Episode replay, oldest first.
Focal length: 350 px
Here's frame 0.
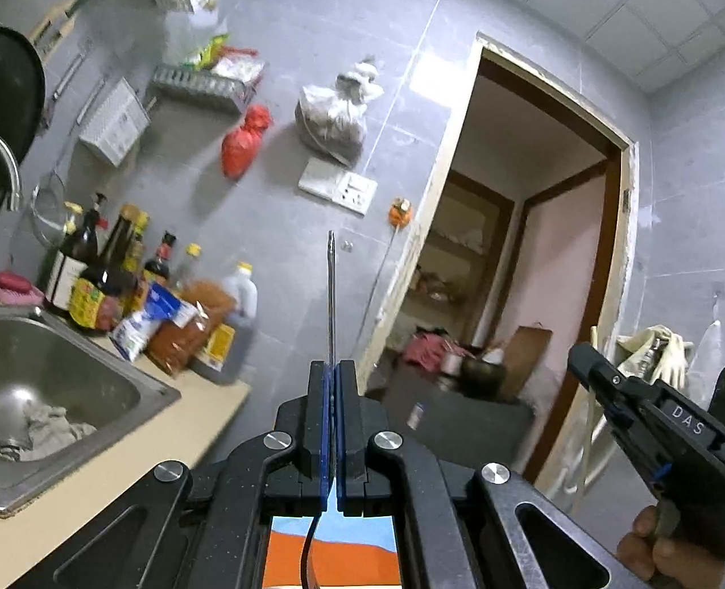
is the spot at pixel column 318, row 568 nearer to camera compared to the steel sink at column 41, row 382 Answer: yes
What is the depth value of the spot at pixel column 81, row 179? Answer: The distance from the camera to the spot at pixel column 81, row 179 comes out to 56.1 cm.
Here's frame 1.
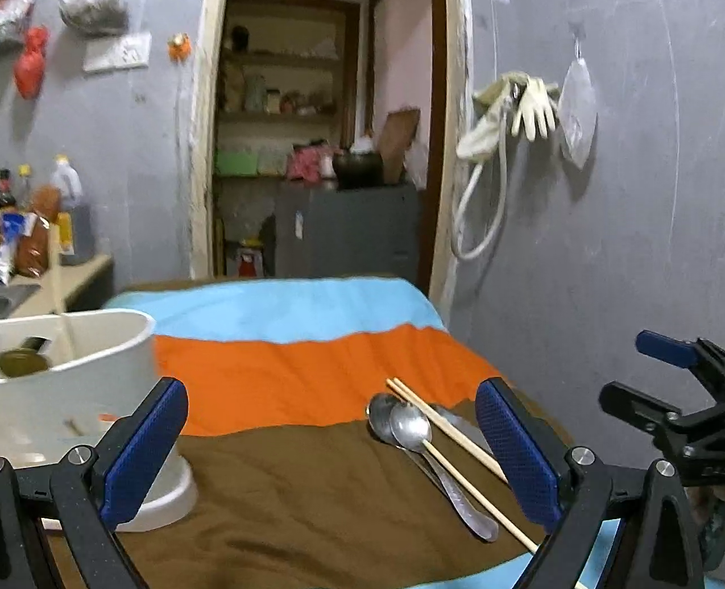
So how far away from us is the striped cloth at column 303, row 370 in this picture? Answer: From the look of it, the striped cloth at column 303, row 370 is 35.6 cm from the camera.
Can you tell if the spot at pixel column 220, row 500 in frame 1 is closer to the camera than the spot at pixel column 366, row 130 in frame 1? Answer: yes
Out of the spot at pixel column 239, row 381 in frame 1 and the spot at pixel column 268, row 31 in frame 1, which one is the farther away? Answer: Given the spot at pixel column 239, row 381 in frame 1 and the spot at pixel column 268, row 31 in frame 1, the farther one from the lens is the spot at pixel column 268, row 31 in frame 1.
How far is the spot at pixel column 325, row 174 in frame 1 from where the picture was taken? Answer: Along the camera's viewing axis, the spot at pixel column 325, row 174 in frame 1 is 158.8 cm out.
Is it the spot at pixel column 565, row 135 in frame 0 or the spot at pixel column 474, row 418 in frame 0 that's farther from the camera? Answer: Between the spot at pixel column 565, row 135 in frame 0 and the spot at pixel column 474, row 418 in frame 0, the one lying at greater depth is the spot at pixel column 565, row 135 in frame 0.
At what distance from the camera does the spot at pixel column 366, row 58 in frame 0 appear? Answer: The range from the camera to the spot at pixel column 366, row 58 in frame 0 is 82.3 cm.
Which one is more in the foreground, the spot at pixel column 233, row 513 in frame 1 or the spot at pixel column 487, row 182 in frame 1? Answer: Of the spot at pixel column 233, row 513 in frame 1 and the spot at pixel column 487, row 182 in frame 1, the shallower in depth is the spot at pixel column 233, row 513 in frame 1.
